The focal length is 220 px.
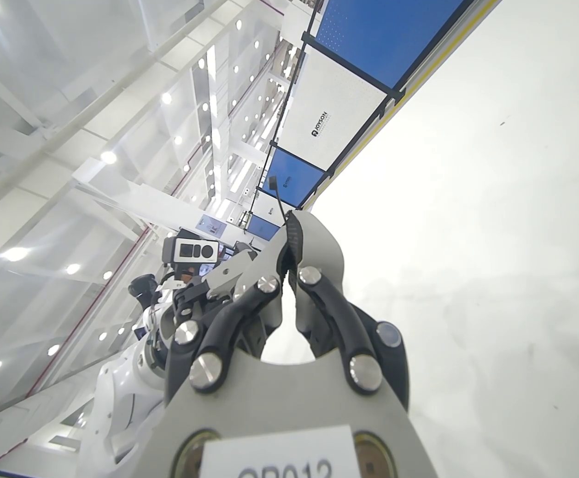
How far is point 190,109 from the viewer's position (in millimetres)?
4870

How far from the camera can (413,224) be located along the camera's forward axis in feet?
0.735

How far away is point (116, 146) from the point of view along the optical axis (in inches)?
146.75

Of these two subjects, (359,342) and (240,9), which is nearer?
(359,342)

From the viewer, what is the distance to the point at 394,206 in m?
0.272

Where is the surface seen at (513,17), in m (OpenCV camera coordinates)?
(0.243, -0.240, 0.201)

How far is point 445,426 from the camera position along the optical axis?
0.128 meters

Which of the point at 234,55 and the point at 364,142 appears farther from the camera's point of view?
the point at 234,55

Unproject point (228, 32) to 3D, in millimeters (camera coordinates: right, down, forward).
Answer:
(-1373, -4707, 4473)

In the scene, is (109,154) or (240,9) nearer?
(109,154)

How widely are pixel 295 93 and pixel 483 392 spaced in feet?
9.264

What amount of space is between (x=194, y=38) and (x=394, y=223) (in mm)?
5772

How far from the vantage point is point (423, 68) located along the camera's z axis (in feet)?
5.554

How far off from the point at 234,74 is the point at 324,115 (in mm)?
4510

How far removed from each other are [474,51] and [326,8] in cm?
216.7

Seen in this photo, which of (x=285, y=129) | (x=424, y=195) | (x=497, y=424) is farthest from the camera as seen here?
(x=285, y=129)

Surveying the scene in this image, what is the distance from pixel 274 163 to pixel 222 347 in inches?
139.70

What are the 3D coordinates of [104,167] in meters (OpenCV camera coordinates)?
(-2.981, -1.177, 3.339)

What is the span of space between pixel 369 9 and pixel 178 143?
4.936 m

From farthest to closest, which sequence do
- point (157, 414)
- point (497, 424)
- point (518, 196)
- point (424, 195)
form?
point (157, 414)
point (424, 195)
point (518, 196)
point (497, 424)

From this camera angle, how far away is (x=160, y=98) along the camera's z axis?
402.6 centimetres

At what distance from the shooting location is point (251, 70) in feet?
18.671

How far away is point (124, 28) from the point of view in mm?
3234
